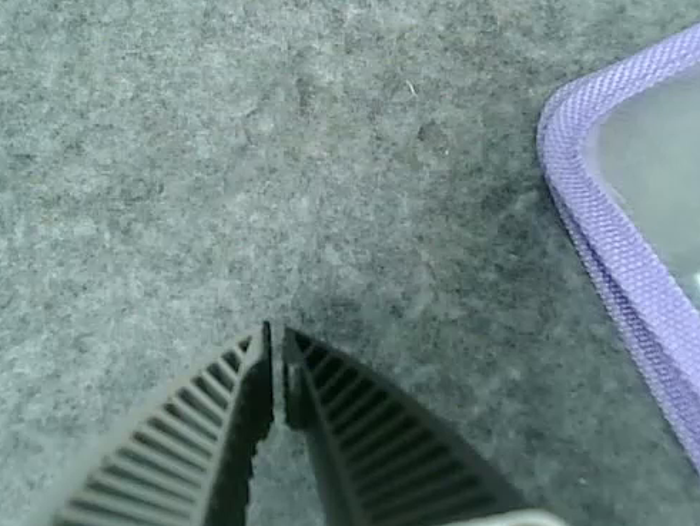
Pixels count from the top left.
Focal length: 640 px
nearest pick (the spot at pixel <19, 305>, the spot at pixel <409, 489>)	The spot at pixel <409, 489>.
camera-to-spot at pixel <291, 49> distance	0.174 m.
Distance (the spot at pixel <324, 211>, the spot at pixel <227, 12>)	0.064 m.
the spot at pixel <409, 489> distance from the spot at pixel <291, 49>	0.126 m.
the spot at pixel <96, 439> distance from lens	0.147 m.
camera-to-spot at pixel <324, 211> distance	0.164 m.
